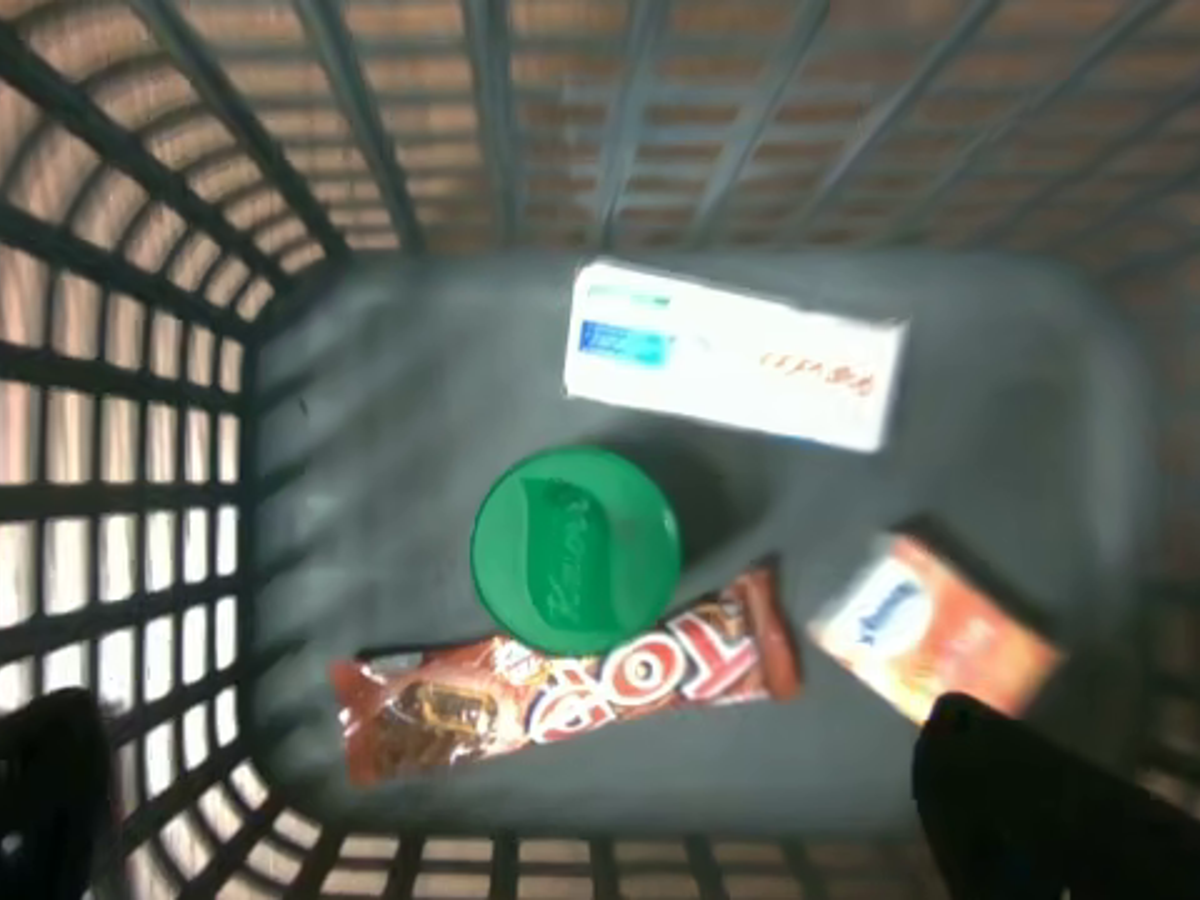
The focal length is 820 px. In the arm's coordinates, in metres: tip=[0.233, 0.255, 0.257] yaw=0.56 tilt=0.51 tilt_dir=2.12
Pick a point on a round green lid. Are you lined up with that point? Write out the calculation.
Round green lid: pixel (573, 536)
Where the gripper would land: (507, 589)
Error right in the picture ≈ 0.020 m
Error up in the picture ≈ 0.016 m
Picture right, in the arm's axes = (cos(yaw), sin(yaw)) = (cos(0.56), sin(0.56)) = (0.847, 0.531)
Picture up, in the arm's axes = (-sin(yaw), cos(yaw)) = (-0.531, 0.847)
Move = error right × picture right + error up × picture up = 0.020 × (0.847, 0.531) + 0.016 × (-0.531, 0.847) = (0.008, 0.024) m
Goal = tip + move = (0.233, 0.255) + (0.008, 0.024) = (0.241, 0.279) m
Distance to move = √(0.008² + 0.024²) = 0.025 m
Lined up (within 0.02 m)? 0.025 ≥ 0.02, so no
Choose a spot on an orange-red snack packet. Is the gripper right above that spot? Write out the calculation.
Orange-red snack packet: pixel (918, 633)
Where the gripper would land: (507, 589)
Error right in the picture ≈ 0.155 m
Error up in the picture ≈ -0.023 m
Picture right, in the arm's axes = (cos(yaw), sin(yaw)) = (cos(0.56), sin(0.56)) = (0.847, 0.531)
Picture up, in the arm's axes = (-sin(yaw), cos(yaw)) = (-0.531, 0.847)
Move = error right × picture right + error up × picture up = 0.155 × (0.847, 0.531) + (-0.023) × (-0.531, 0.847) = (0.143, 0.063) m
Goal = tip + move = (0.233, 0.255) + (0.143, 0.063) = (0.376, 0.318) m
Distance to move = √(0.143² + 0.063²) = 0.156 m
Lined up (within 0.02 m)? 0.156 ≥ 0.02, so no
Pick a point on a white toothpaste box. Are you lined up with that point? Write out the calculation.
White toothpaste box: pixel (686, 348)
Where the gripper would land: (507, 589)
Error right in the picture ≈ 0.070 m
Error up in the picture ≈ 0.087 m
Picture right, in the arm's axes = (cos(yaw), sin(yaw)) = (cos(0.56), sin(0.56)) = (0.847, 0.531)
Picture up, in the arm's axes = (-sin(yaw), cos(yaw)) = (-0.531, 0.847)
Move = error right × picture right + error up × picture up = 0.070 × (0.847, 0.531) + 0.087 × (-0.531, 0.847) = (0.013, 0.111) m
Goal = tip + move = (0.233, 0.255) + (0.013, 0.111) = (0.246, 0.366) m
Distance to move = √(0.013² + 0.111²) = 0.112 m
Lined up (within 0.02 m)? 0.112 ≥ 0.02, so no
